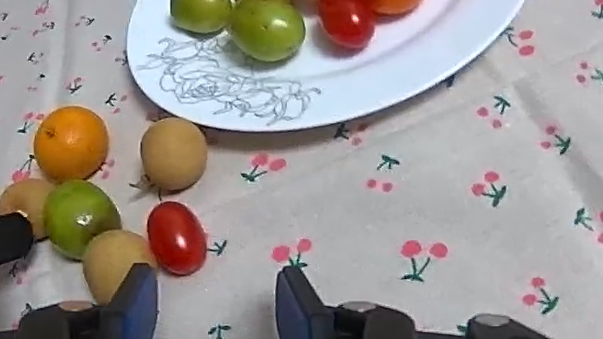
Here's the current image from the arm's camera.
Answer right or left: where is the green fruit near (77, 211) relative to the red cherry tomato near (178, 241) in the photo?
left
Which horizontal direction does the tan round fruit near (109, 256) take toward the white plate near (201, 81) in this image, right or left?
right
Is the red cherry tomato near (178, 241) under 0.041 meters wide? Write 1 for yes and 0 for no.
1
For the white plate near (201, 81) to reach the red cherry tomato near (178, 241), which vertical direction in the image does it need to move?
down
